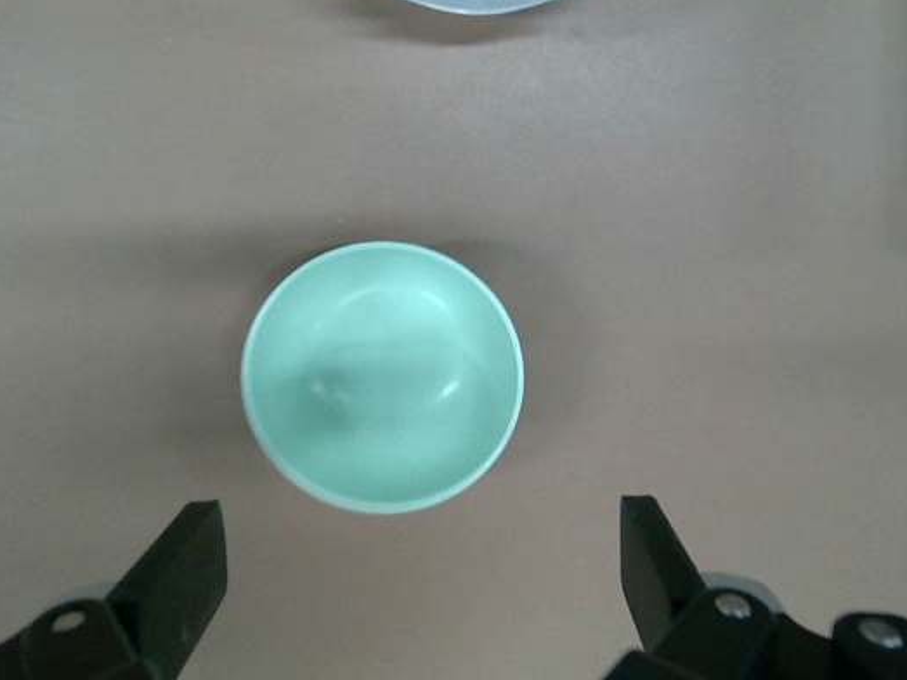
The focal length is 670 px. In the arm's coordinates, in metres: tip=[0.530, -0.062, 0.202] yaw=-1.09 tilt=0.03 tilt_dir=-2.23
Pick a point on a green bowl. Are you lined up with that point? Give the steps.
Green bowl: at (384, 375)
Spot straight below the gripper: (438, 327)
Offset right in the image ≈ -0.029 m
Offset up in the image ≈ -0.025 m
Image right, in the arm's axes = (cos(yaw), sin(yaw)) = (cos(-1.09), sin(-1.09)) = (0.462, -0.887)
Image up, in the arm's axes = (-sin(yaw), cos(yaw)) = (0.887, 0.462)
Move = offset right × image right + offset up × image up = -0.029 × (0.462, -0.887) + (-0.025) × (0.887, 0.462) = (-0.036, 0.014) m
Goal = tip + move = (0.530, -0.062) + (-0.036, 0.014) = (0.494, -0.048) m
Length of the move = √((-0.036)² + 0.014²) = 0.039 m
Lined up (within 0.02 m)? 0.039 ≥ 0.02, so no
